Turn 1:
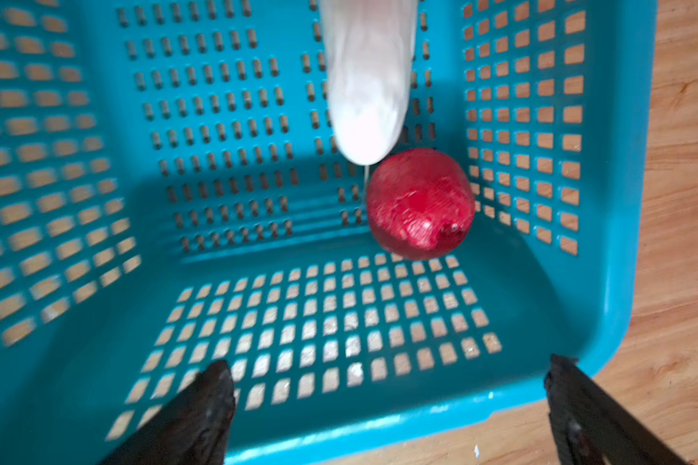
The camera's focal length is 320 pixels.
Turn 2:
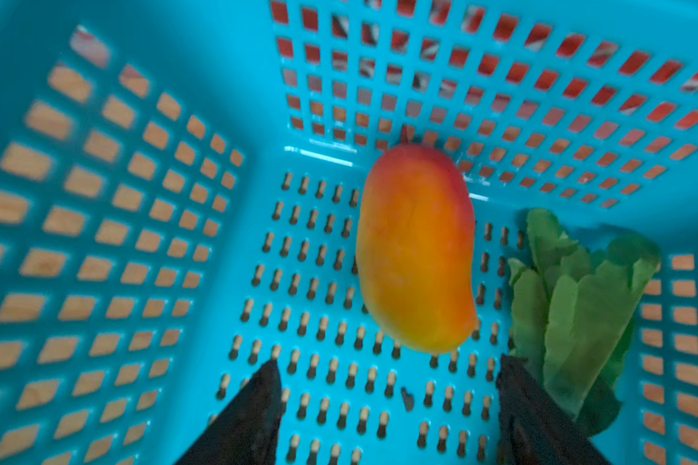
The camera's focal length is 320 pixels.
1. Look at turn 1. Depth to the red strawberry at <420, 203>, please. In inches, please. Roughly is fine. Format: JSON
{"answer_in": 6}
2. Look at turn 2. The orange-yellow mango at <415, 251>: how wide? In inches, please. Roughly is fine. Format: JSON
{"answer_in": 2}
